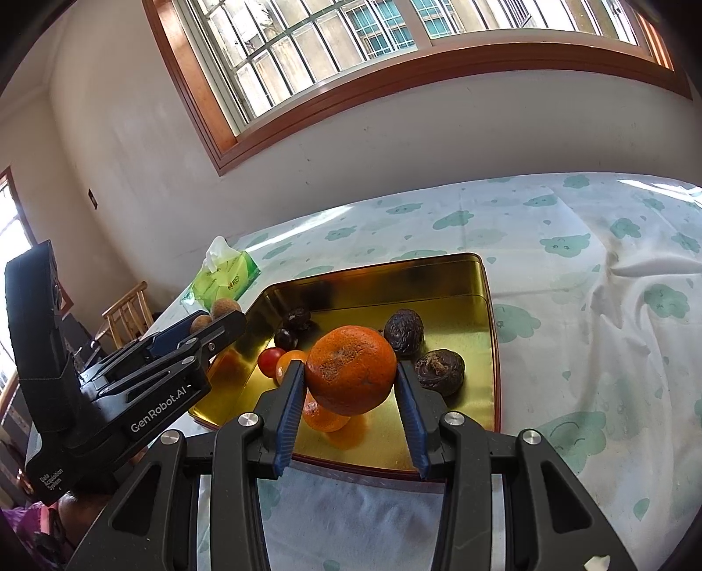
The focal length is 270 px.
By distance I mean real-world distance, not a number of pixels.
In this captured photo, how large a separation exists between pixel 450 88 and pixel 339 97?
0.261 m

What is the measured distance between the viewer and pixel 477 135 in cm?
46.6

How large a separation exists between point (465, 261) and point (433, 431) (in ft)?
0.577

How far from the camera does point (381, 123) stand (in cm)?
53.8

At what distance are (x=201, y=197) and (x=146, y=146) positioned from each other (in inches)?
17.97

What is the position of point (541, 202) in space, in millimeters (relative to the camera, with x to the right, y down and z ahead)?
(291, -147, 316)

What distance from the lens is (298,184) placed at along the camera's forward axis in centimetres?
74.7

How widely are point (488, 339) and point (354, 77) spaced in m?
0.681

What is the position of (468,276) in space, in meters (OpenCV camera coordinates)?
(0.105, -0.019, 0.222)

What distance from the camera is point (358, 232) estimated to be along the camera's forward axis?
460mm

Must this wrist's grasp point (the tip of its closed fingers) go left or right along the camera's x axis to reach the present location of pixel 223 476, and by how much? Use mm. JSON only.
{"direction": "left", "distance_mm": 33}

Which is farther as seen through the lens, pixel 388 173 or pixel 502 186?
pixel 388 173

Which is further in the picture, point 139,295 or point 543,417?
point 139,295

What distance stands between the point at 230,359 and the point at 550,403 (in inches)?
10.92

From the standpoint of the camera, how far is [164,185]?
3.189 ft

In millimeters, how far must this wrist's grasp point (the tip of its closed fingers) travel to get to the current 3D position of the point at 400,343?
87

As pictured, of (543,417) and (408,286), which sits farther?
(408,286)

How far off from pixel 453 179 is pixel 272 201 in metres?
0.564

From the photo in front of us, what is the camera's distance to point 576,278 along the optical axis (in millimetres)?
193

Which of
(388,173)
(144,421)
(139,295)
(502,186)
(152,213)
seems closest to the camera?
(144,421)

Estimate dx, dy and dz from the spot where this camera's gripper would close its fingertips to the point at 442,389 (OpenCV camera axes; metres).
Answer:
(0.060, 0.024, 0.035)

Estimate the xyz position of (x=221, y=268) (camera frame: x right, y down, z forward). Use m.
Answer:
(-0.216, -0.051, 0.417)

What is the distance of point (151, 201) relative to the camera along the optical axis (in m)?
1.095

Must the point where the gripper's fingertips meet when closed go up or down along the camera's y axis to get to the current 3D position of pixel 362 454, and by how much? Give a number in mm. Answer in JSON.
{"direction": "down", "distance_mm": 72}

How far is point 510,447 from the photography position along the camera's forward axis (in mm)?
65

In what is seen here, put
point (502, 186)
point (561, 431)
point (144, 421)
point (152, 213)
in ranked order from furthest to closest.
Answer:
point (152, 213)
point (502, 186)
point (561, 431)
point (144, 421)

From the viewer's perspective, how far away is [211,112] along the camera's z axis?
0.685 metres
